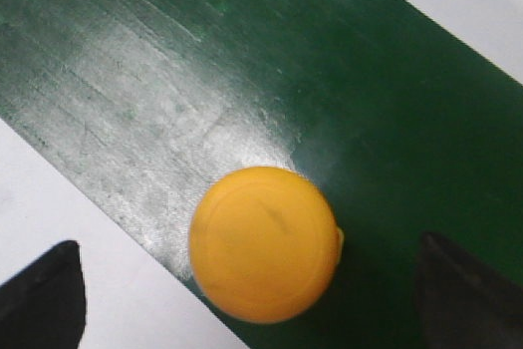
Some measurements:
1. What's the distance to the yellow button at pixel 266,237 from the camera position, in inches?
4.6 inches
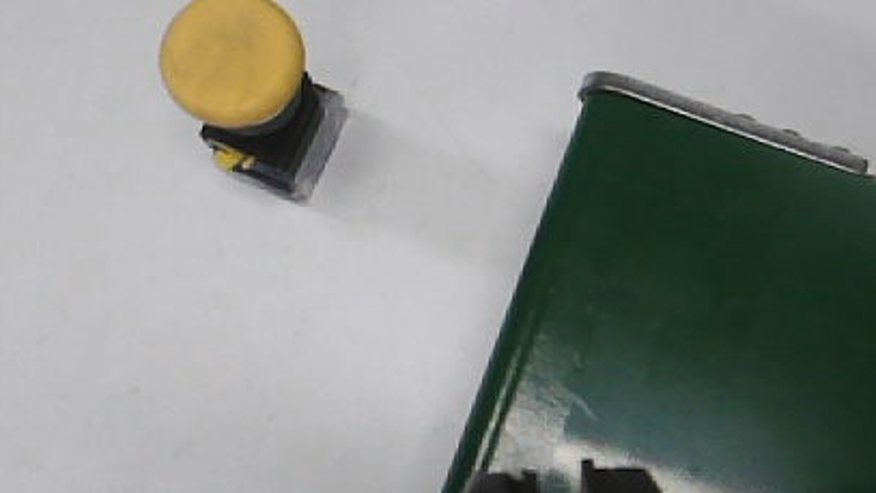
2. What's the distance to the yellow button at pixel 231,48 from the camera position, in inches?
11.2 inches
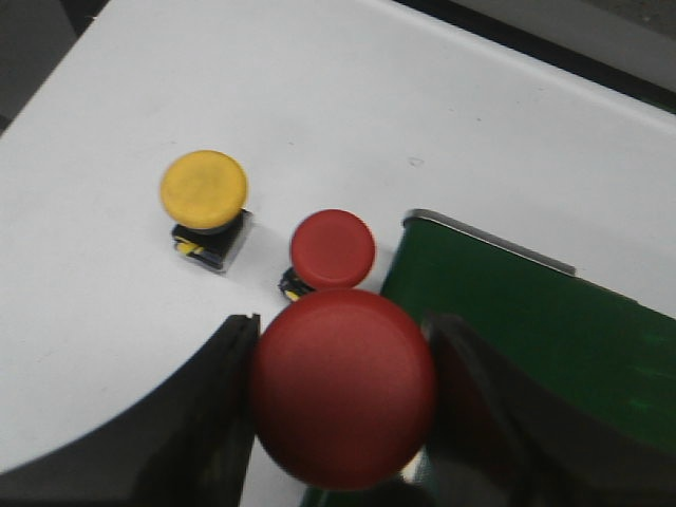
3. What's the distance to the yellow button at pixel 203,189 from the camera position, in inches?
9.1 inches
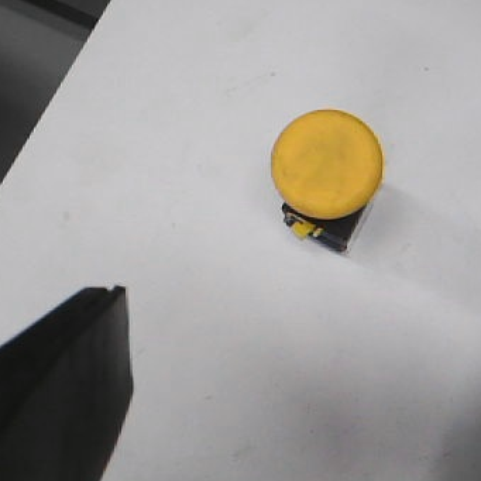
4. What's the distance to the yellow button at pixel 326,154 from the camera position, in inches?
9.3 inches
